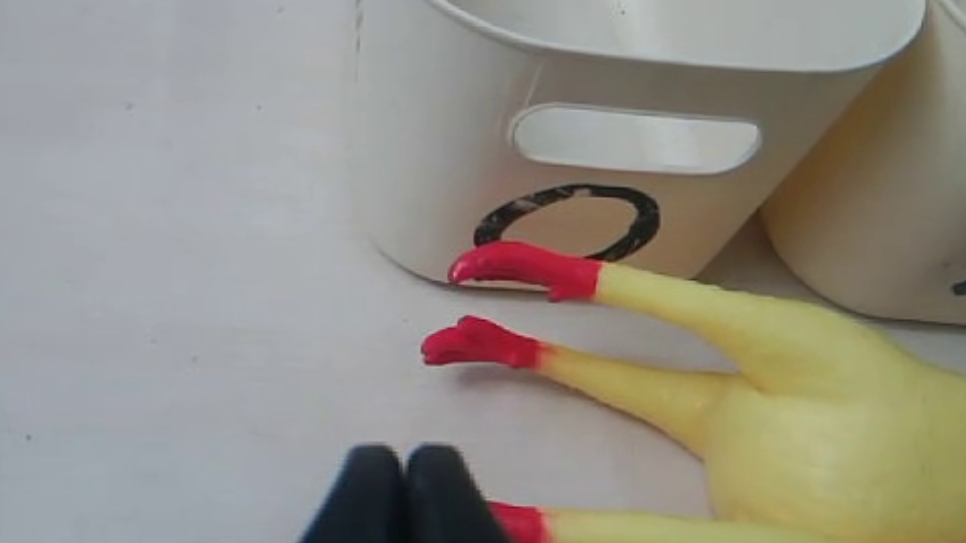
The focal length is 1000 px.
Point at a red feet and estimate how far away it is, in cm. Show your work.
Position in the image: (568, 279)
Opposite edges: (459, 257), (596, 282)
Size in pixels = sqrt((596 - 459)^2 + (282 - 257)^2) = 139 px
Physical size: about 4.4 cm
Distance from the camera = focal length * physical size / size in pixels = 1000 * 4.4 / 139 = 31.7 cm
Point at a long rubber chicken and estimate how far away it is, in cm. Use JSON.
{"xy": [875, 448], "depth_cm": 28.9}
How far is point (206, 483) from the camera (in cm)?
33.9
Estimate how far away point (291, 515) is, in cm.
33.6
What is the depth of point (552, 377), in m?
0.365
